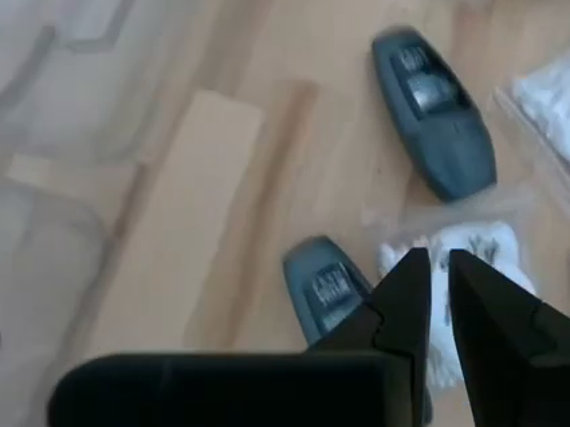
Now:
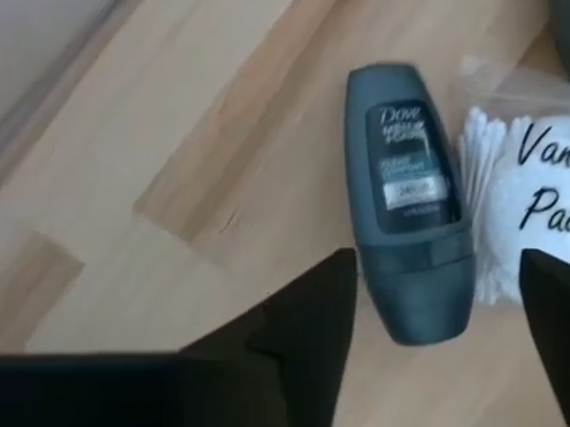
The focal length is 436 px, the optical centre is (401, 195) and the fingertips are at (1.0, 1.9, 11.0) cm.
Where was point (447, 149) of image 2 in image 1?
[367, 288]
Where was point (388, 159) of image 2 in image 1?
[326, 316]
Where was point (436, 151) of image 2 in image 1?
[359, 292]
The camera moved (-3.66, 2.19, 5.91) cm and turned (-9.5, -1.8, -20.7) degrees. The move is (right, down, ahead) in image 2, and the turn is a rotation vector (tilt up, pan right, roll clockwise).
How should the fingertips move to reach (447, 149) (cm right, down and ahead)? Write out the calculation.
Match in image 1: (367, 288)
Lens distortion: small
With the camera's turn undone = (367, 288) rotated by (9.5, 1.8, 20.7) degrees = (364, 201)
Shift in x = 364 − 447 = -83 px
Pixels from centre = 364 − 401 = -37 px
Depth = (focal length × move right − pixels from centre × move ahead) / shift = (436 × (-3.66) − (-37) × 5.91) / (-83) = (-1595.76 − (-218.67)) / (-83) = -1377.09 / (-83) = 16.6 cm
Right of the camera = (x − centre x) × depth / focal length = (447 − 401) × 16.6 / 436 = 1.8 cm
Down from the camera = (y − centre y) × depth / focal length = (149 − 195) × 16.6 / 436 = -1.8 cm
Offset = (right, down, depth) − fingertips = (1.8, -1.8, 16.6) − (1.0, 1.9, 11.0) = (0.8, -3.7, 5.6) cm
Between the fingers? no
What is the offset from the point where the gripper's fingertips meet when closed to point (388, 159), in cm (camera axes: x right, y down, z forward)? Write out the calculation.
Match in image 1: (326, 316)
Lens distortion: small
With the camera's turn undone = (326, 316) rotated by (9.5, 1.8, 20.7) degrees = (318, 212)
Shift in x = 318 − 388 = -70 px
Pixels from centre = 318 − 401 = -83 px
Depth = (focal length × move right − pixels from centre × move ahead) / shift = (436 × (-3.66) − (-83) × 5.91) / (-70) = (-1595.76 − (-490.53)) / (-70) = -1105.23 / (-70) = 15.8 cm
Right of the camera = (x − centre x) × depth / focal length = (388 − 401) × 15.8 / 436 = -0.5 cm
Down from the camera = (y − centre y) × depth / focal length = (159 − 195) × 15.8 / 436 = -1.3 cm
Offset = (right, down, depth) − fingertips = (-0.5, -1.3, 15.8) − (1.0, 1.9, 11.0) = (-1.5, -3.2, 4.8) cm
Between the fingers? no
